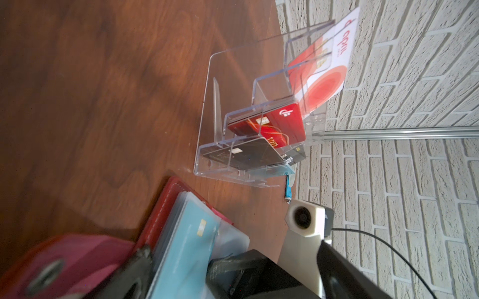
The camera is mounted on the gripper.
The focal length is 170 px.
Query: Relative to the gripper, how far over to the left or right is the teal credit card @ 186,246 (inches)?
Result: 1.3 inches to the left, approximately.
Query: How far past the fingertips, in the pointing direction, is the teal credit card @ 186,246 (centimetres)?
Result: It's 1.5 centimetres.
